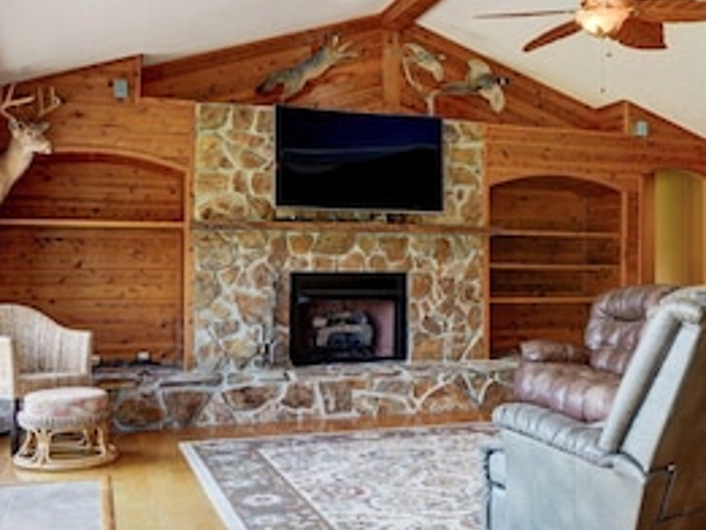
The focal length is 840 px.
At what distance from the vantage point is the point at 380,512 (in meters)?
4.17

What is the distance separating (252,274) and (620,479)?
496 centimetres

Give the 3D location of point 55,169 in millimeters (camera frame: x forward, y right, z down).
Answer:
(7447, -2505, -818)

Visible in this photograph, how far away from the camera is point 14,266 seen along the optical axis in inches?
288

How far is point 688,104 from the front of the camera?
26.0 ft

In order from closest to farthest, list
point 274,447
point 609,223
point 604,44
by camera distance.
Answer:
point 274,447, point 604,44, point 609,223

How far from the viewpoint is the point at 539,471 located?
3159 mm

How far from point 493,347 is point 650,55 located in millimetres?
3222

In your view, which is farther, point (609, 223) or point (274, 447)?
point (609, 223)

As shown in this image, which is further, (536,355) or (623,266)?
(623,266)

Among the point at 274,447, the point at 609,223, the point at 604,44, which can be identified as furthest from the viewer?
the point at 609,223

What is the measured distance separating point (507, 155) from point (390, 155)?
1.23 meters

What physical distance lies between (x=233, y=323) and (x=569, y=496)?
182 inches

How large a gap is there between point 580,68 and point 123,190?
14.2ft

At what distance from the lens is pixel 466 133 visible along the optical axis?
7.92m

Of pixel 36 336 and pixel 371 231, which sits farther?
pixel 371 231

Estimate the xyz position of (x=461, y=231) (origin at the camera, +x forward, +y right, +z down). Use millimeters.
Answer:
(7725, 1017, -313)

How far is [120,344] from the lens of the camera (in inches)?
295

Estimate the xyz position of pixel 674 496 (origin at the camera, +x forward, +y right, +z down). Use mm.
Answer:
(2805, 1110, 794)

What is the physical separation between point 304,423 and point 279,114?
105 inches

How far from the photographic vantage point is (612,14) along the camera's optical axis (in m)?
3.96

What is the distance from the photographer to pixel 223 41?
715cm

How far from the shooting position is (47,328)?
611cm
